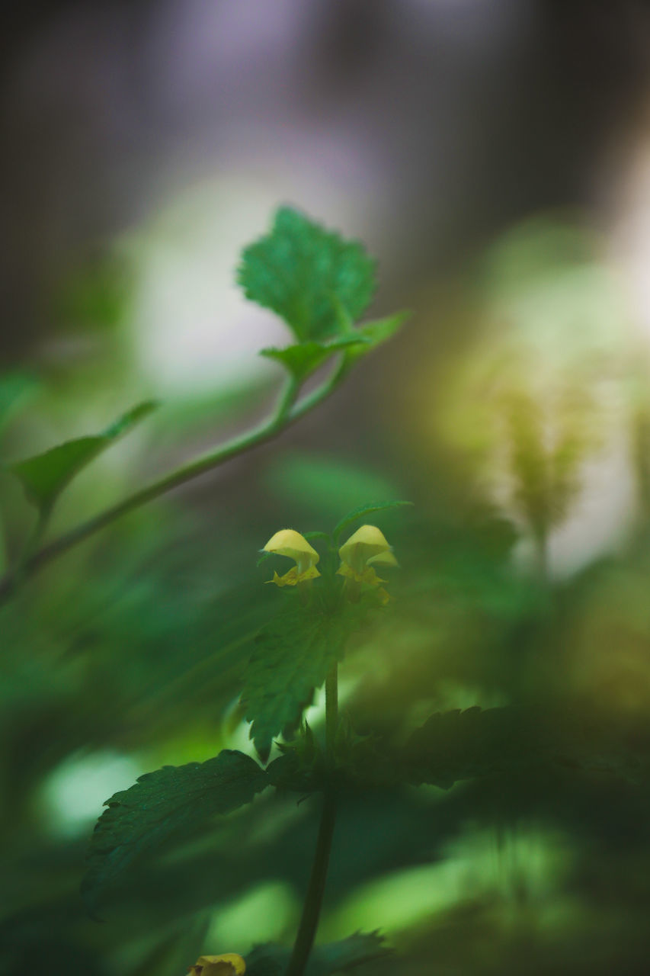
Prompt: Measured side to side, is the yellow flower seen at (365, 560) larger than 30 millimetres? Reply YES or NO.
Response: NO.

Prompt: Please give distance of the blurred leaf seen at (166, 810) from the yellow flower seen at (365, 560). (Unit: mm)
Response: 84

